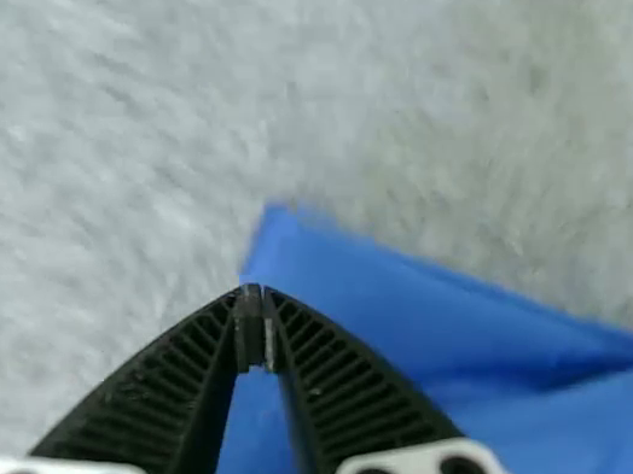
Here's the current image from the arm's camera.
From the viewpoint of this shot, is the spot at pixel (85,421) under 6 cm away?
Nope.
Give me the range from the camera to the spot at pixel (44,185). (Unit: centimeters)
16.6 cm from the camera.
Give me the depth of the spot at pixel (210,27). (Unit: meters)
That's 0.165 m.
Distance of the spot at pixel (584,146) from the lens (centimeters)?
It's about 17.7 cm away.
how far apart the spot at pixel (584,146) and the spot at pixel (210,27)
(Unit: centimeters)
Just about 12.2 cm.
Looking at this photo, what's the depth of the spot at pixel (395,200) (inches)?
Roughly 7.3 in from the viewpoint.
